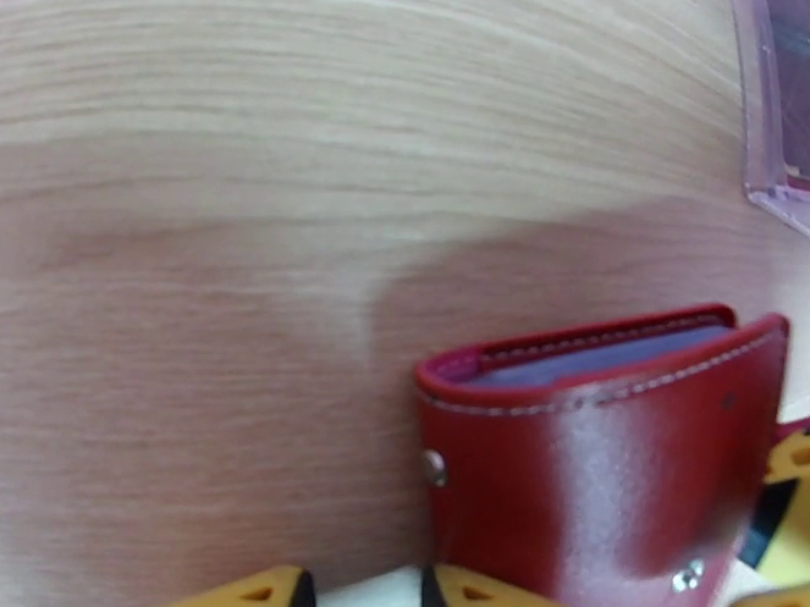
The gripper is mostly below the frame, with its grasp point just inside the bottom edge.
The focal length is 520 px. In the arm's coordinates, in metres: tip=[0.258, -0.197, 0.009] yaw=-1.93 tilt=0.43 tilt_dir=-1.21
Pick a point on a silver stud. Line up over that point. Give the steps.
Silver stud: at (434, 462)
Where the gripper would land: (361, 569)
Error right in the image ≈ 0.010 m
Error up in the image ≈ 0.026 m
Image right, in the arm's axes = (cos(yaw), sin(yaw)) = (cos(-1.93), sin(-1.93)) = (-0.352, -0.936)
Image up, in the arm's axes = (-sin(yaw), cos(yaw)) = (0.936, -0.352)
Move = error right * image right + error up * image up = 0.010 * (-0.352, -0.936) + 0.026 * (0.936, -0.352) = (0.021, -0.019) m
Goal = tip + move = (0.258, -0.197) + (0.021, -0.019) = (0.279, -0.216) m
Length of the move = sqrt(0.021^2 + (-0.019)^2) = 0.028 m
Lined up to begin with (within 0.02 m)? 0.028 >= 0.02, so no
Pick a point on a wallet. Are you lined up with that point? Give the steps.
Wallet: at (596, 456)
Where the gripper would land: (361, 569)
Error right in the image ≈ 0.027 m
Error up in the image ≈ 0.034 m
Image right, in the arm's axes = (cos(yaw), sin(yaw)) = (cos(-1.93), sin(-1.93)) = (-0.352, -0.936)
Image up, in the arm's axes = (-sin(yaw), cos(yaw)) = (0.936, -0.352)
Move = error right * image right + error up * image up = 0.027 * (-0.352, -0.936) + 0.034 * (0.936, -0.352) = (0.022, -0.037) m
Goal = tip + move = (0.258, -0.197) + (0.022, -0.037) = (0.280, -0.234) m
Length of the move = sqrt(0.022^2 + (-0.037)^2) = 0.043 m
Lined up (within 0.02 m)? 0.043 >= 0.02, so no
